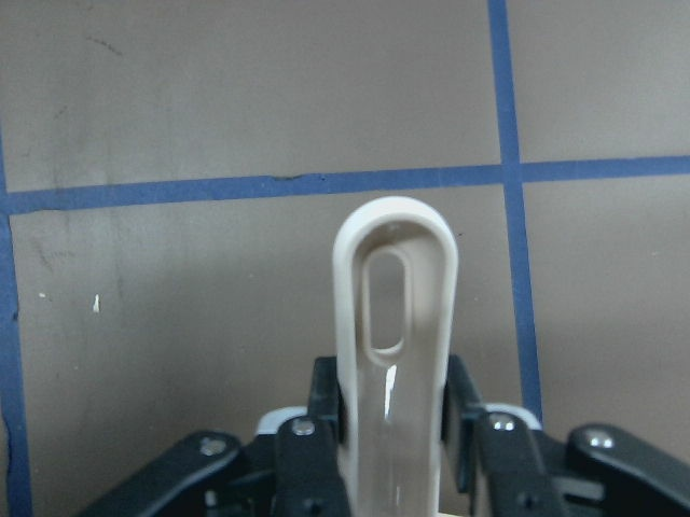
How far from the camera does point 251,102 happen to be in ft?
0.772

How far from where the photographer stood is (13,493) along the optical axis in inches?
8.60

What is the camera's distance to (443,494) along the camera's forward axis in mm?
239

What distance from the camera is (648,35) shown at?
0.853 feet

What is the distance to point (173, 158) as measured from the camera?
0.230m

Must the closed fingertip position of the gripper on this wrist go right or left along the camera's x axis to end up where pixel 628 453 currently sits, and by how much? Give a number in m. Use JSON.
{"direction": "right", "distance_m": 0.042}

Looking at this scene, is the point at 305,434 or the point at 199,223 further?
the point at 199,223

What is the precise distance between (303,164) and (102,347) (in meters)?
0.123

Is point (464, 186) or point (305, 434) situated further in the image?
point (464, 186)

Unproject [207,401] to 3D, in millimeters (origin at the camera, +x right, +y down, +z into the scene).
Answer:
(-66, 66, 229)

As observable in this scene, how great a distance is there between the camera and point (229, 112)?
234mm

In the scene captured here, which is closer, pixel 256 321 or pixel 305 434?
pixel 305 434

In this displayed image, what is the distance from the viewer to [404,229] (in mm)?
151

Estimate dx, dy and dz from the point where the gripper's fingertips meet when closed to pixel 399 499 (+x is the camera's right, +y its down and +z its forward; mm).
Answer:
(5, 47, 18)

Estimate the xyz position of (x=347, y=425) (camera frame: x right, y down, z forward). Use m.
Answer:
(-0.002, 0.049, 0.145)

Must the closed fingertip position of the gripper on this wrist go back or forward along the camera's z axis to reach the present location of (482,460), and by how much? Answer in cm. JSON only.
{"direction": "back", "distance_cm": 6.3}

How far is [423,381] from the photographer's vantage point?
15.9 cm

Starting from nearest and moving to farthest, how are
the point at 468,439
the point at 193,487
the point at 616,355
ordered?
the point at 193,487 < the point at 468,439 < the point at 616,355

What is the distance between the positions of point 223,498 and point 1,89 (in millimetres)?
217

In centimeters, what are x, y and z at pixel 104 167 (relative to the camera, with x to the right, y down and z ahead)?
(-11.2, -4.1, 22.7)

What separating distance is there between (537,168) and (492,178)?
0.024 m

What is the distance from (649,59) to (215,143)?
8.84 inches

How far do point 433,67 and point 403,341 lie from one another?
14.6cm

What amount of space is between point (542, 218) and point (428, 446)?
0.453 feet

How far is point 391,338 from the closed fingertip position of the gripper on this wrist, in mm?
79

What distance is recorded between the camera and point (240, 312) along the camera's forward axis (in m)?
0.232

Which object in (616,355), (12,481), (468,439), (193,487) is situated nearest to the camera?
(193,487)
